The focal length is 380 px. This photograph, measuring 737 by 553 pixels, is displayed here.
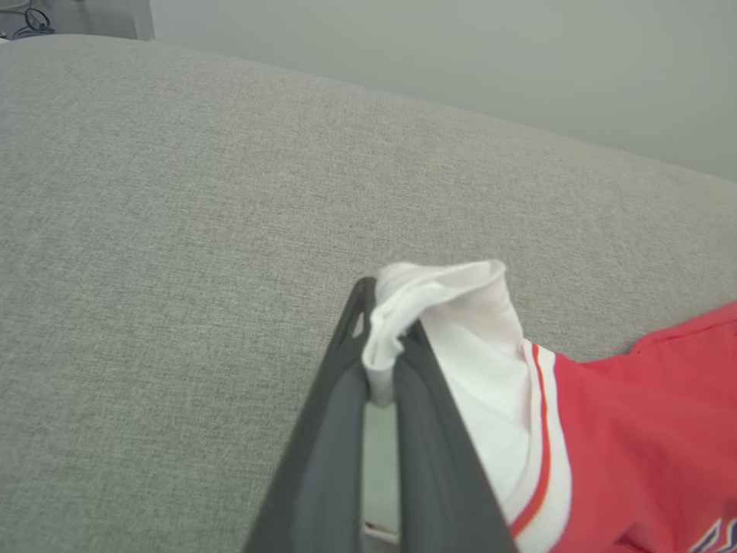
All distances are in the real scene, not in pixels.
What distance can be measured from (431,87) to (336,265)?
18.86 inches

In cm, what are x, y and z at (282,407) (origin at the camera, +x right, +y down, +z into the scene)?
(-3.6, 5.5, 16.0)

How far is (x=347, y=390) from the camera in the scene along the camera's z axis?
0.226 ft

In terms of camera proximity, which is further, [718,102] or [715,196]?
[718,102]

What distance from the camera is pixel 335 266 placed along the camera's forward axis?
205mm

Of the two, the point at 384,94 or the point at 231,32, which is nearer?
the point at 384,94

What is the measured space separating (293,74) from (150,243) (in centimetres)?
24.5

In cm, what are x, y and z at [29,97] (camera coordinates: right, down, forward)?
(-24.2, -12.8, 25.1)

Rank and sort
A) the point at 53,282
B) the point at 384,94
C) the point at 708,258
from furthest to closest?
the point at 384,94 → the point at 708,258 → the point at 53,282

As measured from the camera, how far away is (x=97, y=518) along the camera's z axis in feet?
0.420

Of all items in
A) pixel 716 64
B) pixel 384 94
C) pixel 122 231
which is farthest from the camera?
pixel 716 64

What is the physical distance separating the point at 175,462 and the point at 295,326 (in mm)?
72

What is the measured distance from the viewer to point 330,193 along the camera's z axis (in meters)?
0.240

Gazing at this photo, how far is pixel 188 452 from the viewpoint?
0.144m

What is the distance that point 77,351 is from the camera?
0.507 ft

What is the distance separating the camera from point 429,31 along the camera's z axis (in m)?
0.511

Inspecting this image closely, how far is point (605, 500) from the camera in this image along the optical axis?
0.510 ft

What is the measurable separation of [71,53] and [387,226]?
0.323m

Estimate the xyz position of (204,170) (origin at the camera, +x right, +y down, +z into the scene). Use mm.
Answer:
(-102, -66, 230)

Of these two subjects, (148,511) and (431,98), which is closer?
(148,511)

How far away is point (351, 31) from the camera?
20.59 inches

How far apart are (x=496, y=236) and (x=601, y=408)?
11.8cm

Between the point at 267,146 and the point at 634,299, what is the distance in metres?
0.265
